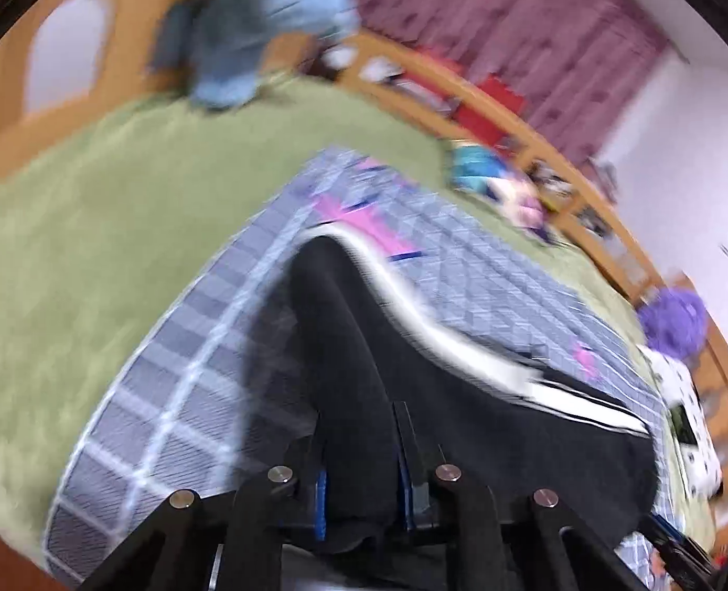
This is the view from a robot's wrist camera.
**Question:** Determine the distance from the spot at (513, 312) to the spot at (191, 510). I need it in mm. A rough figure will do. Digits only.
**Answer:** 469

**Question:** Estimate the camera's range to the spot at (559, 222). I need it in mm. A rough figure will do. Digits only.
**Answer:** 1090

**Question:** Pick the nearer of the spot at (435, 60) and the spot at (108, 349).
**Answer:** spot at (108, 349)

**Question:** the spot at (426, 287) further than 200 millimeters from cam
**Answer:** yes

**Question:** Does the spot at (513, 312) lie beyond 1100 millimeters of the camera?
**Answer:** no

**Question:** Please compute the straight-line distance between the spot at (108, 349) and the spot at (435, 60). I need it in mm. A rough figure will do. Digits only.
**Answer:** 2378

**Question:** What is the distance between the camera and the spot at (531, 375) (mm)? A rough figure will do. Digits only.
**Answer:** 276

**Question:** What is the distance between the camera and the spot at (191, 510) (mm)? A rough figure will do. Digits only.
**Answer:** 56

